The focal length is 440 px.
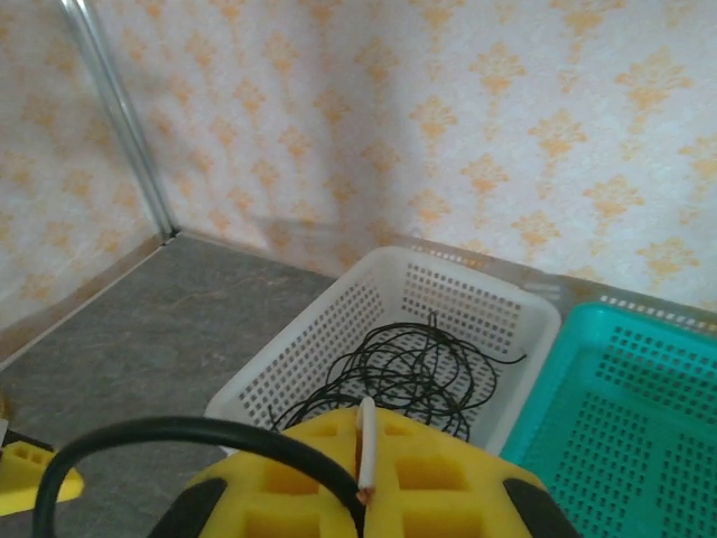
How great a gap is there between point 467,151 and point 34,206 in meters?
0.68

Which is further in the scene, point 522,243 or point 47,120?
point 47,120

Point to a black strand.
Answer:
(136, 428)

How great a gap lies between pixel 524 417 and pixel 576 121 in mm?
304

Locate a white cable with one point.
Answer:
[365,443]

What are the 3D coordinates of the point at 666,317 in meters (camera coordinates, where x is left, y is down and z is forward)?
(-0.371, 0.064, 0.531)

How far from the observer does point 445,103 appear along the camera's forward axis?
50.8 cm

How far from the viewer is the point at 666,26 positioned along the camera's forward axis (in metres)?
0.38

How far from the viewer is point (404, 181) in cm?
59.7

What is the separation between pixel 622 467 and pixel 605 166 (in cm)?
32.5

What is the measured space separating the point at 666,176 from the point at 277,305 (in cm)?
54.0

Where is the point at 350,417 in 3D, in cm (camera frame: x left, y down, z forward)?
(0.3, 3.0, 8.6)

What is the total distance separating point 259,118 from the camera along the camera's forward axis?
25.79 inches

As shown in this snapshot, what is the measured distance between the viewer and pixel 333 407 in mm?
539

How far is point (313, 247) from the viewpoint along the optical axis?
2.525 ft

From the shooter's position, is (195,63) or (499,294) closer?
(499,294)

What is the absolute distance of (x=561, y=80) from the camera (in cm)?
43.7

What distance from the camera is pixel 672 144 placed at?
423 mm

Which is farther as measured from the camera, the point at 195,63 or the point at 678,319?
the point at 195,63

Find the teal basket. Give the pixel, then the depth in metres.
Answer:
(627, 426), 0.499 metres
